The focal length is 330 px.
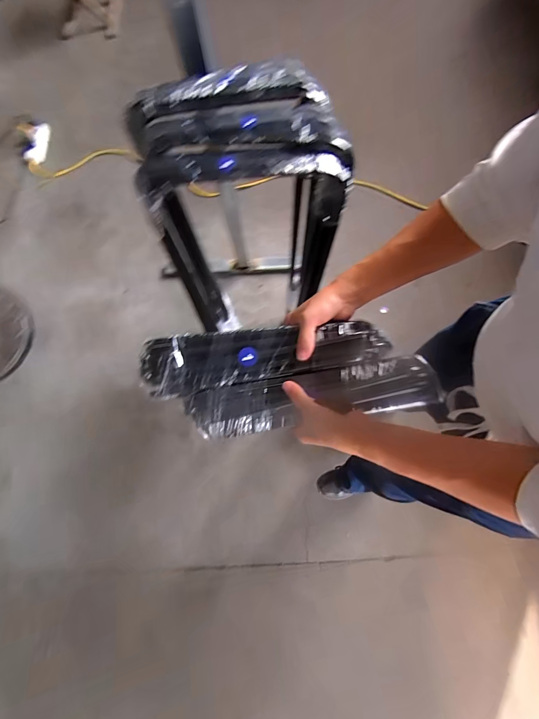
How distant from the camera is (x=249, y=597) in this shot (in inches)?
47.05

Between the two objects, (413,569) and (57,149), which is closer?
(413,569)

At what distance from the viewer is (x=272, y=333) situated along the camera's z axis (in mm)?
437

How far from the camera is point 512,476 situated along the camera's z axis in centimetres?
31.5

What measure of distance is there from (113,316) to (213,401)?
1.08 m

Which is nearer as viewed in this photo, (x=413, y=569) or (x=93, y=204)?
(x=413, y=569)

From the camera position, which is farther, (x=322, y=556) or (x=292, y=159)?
(x=322, y=556)

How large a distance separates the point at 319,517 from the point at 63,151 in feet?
6.65

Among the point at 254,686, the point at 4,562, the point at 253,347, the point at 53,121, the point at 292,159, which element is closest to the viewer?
the point at 253,347

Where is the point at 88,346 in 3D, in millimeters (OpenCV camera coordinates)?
(-726, -55, 1305)

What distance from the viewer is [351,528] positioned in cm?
123.8

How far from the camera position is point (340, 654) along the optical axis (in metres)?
1.16

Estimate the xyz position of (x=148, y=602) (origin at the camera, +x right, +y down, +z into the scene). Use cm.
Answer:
(-43.7, 87.5, 119.3)

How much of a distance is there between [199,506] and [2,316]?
3.605ft

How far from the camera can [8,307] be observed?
4.378 ft

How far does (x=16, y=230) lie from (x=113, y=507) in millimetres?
1209

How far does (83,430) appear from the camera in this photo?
121.4cm

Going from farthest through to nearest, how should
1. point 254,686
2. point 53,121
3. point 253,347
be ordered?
1. point 53,121
2. point 254,686
3. point 253,347

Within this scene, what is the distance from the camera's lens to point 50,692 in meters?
1.20

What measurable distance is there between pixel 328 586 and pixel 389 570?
0.743 ft

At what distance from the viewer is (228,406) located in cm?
42.9

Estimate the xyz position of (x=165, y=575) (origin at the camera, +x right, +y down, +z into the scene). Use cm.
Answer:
(-38.9, 80.4, 123.6)

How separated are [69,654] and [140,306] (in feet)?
4.49
